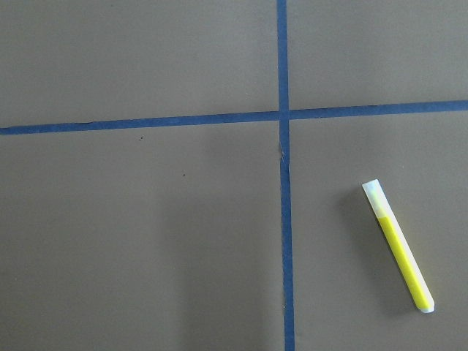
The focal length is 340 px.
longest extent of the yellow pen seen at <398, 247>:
13cm
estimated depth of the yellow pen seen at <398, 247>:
32cm
